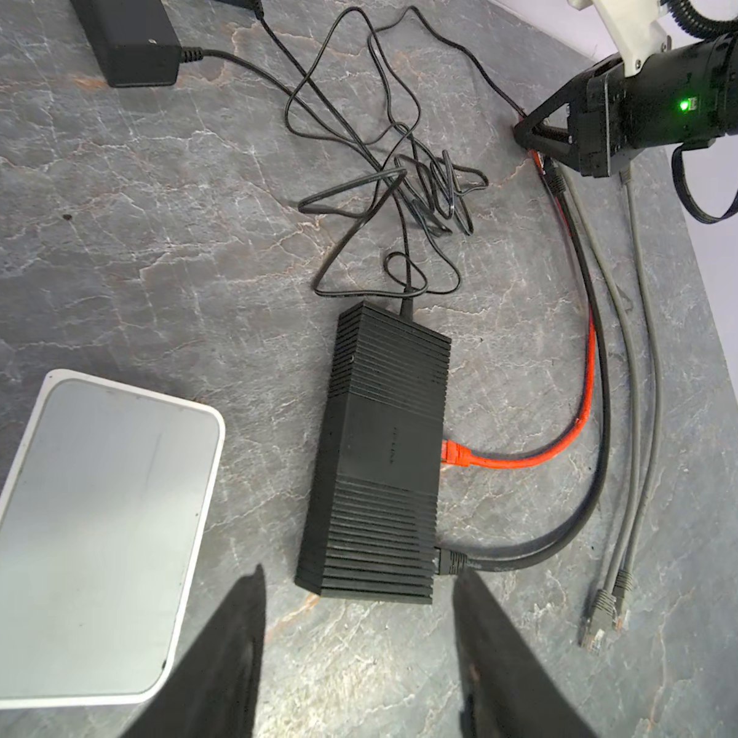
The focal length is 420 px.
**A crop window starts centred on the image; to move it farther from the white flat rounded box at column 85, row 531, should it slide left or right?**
Right.

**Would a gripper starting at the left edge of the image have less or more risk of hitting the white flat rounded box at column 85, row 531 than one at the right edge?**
More.

